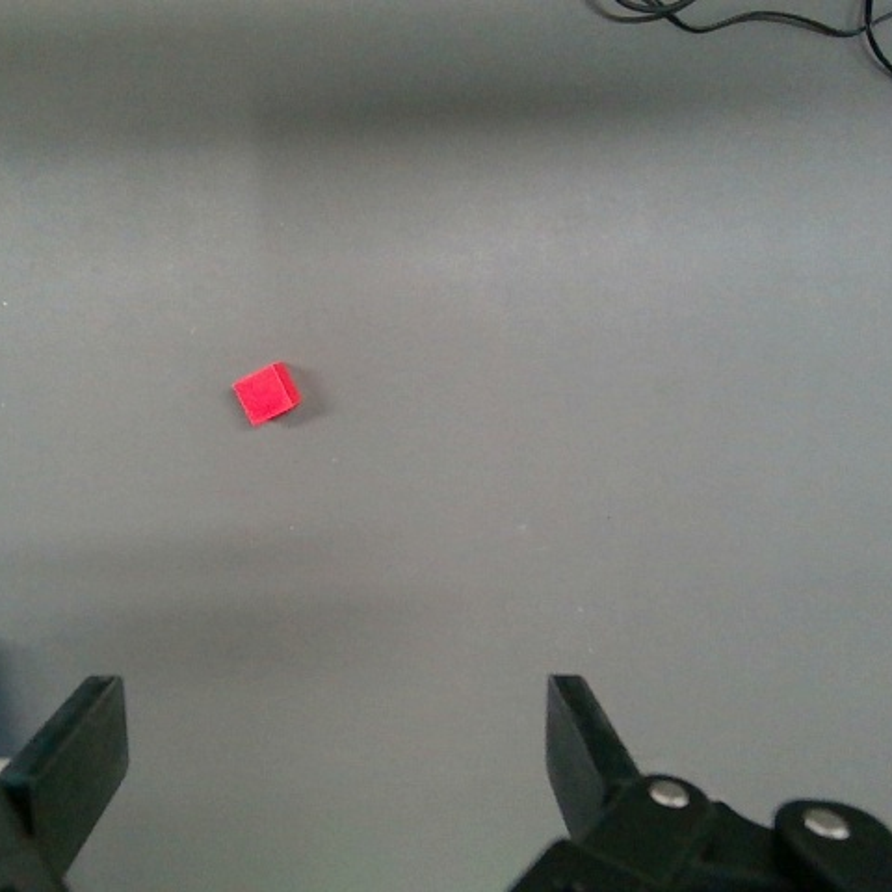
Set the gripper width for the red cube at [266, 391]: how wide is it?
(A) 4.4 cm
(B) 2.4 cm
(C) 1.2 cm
A
